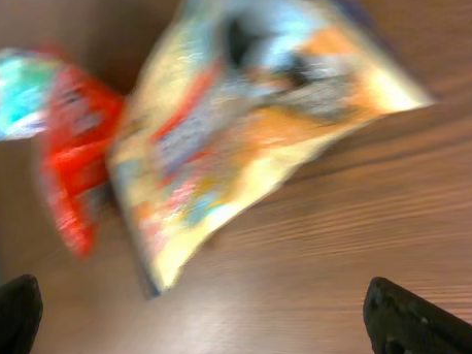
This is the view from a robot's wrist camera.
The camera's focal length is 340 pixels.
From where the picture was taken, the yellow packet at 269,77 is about twelve centimetres away.
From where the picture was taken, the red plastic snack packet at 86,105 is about twenty-four centimetres away.
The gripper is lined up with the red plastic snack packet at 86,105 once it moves eight centimetres left and one centimetre up.
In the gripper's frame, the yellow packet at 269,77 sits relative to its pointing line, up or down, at five centimetres up.
